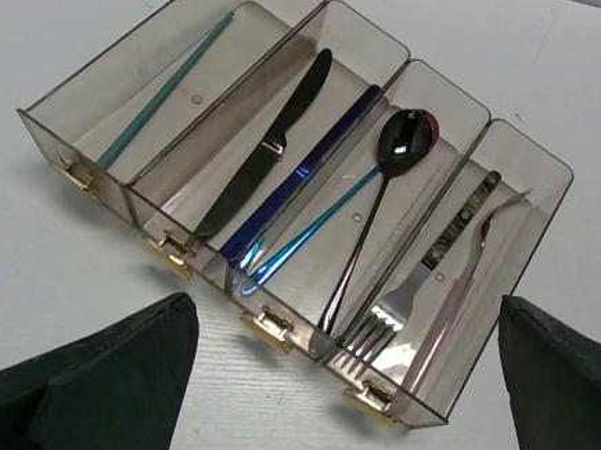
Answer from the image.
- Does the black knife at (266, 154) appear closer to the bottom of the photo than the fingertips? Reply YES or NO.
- NO.
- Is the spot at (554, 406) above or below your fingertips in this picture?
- In the picture, the spot at (554, 406) is below the fingertips.
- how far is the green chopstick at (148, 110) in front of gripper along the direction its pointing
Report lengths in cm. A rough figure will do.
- Close to 26 centimeters.
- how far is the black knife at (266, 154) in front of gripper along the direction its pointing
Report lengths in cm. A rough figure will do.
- Close to 24 centimeters.
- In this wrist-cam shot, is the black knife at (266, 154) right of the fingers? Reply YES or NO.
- NO
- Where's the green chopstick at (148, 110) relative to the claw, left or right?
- Left!
